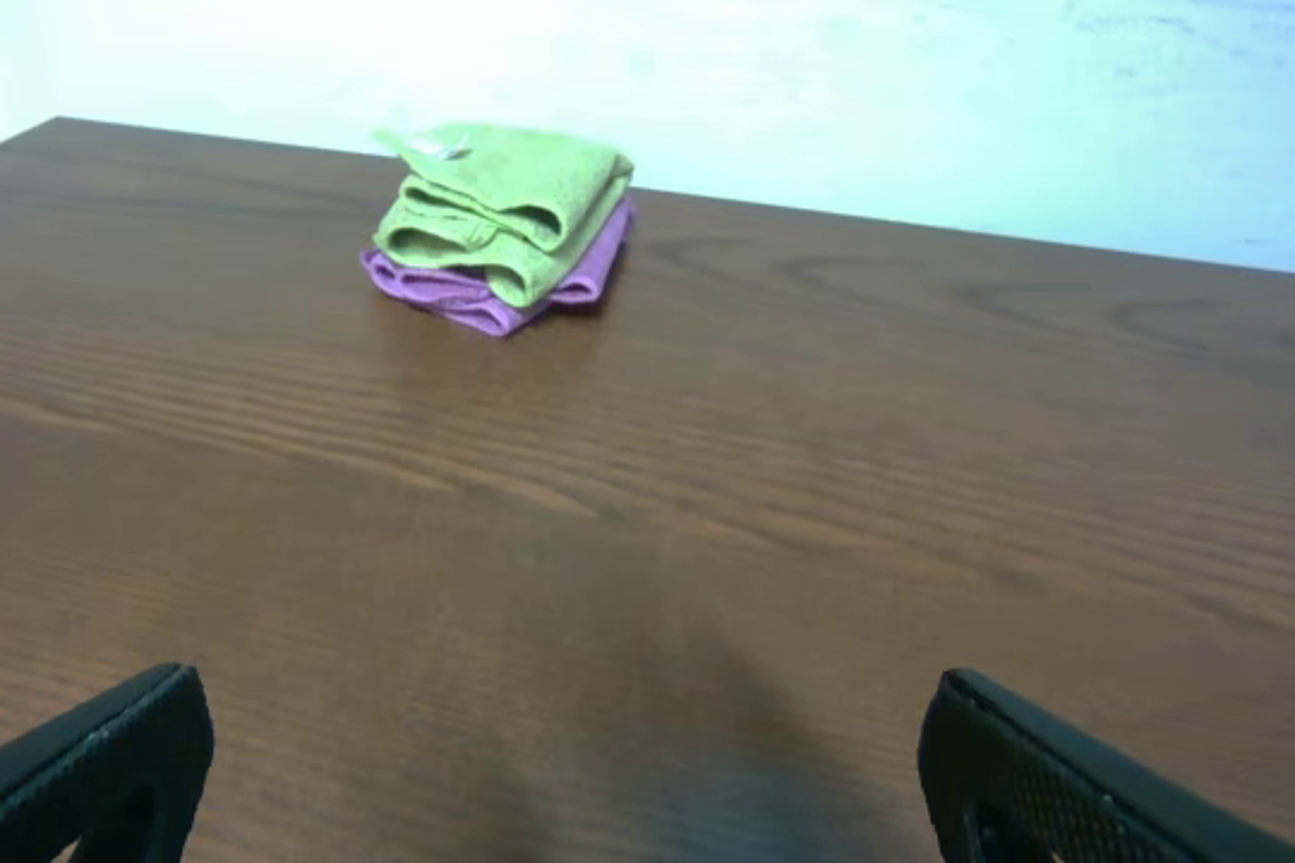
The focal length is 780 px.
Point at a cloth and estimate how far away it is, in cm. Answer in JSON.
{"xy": [509, 200], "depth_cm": 40.7}
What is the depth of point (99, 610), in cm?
28.3
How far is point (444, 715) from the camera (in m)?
0.259
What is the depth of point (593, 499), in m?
0.340
